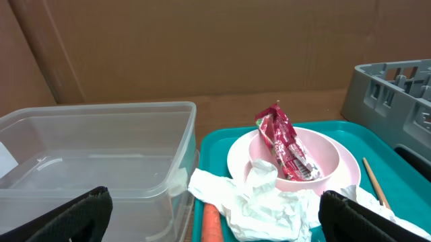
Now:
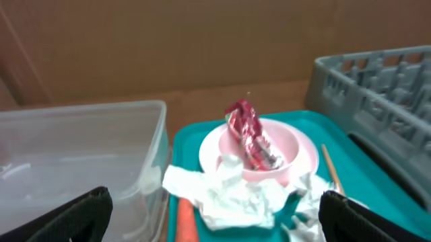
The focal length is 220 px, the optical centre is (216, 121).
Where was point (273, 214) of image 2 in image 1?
[310, 229]
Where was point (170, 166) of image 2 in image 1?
[196, 170]
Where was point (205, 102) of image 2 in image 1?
[233, 108]
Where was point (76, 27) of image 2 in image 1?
[114, 31]
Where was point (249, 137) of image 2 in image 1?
[282, 144]
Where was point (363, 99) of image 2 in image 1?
[415, 108]
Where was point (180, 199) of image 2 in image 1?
[205, 205]
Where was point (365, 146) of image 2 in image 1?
[417, 162]
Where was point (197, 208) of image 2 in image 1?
[224, 215]
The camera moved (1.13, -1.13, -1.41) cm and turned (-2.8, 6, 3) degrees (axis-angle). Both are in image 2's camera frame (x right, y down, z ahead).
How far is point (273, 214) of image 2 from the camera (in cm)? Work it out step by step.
Same point in image 1: (310, 229)
Lens distortion: small
Without the rotation = (310, 229) rotated by (2.8, -6, -3) degrees = (287, 208)
Shift in x = 287 - 273 = 14 px
Pixels from centre = 287 - 216 = 71 px
Depth = (focal length · move right - pixels from centre · move ahead) / shift = (220 · 1.13 - 71 · (-1.41)) / 14 = (248.6 - (-100.11)) / 14 = 348.71 / 14 = 24.9 cm
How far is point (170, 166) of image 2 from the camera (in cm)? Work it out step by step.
Same point in image 1: (196, 170)
Lens distortion: small
Without the rotation = (196, 170) rotated by (2.8, -6, -3) degrees = (175, 161)
Shift in x = 175 - 170 = 5 px, too small to triangulate
Depth by eye ≈ 31.8 cm
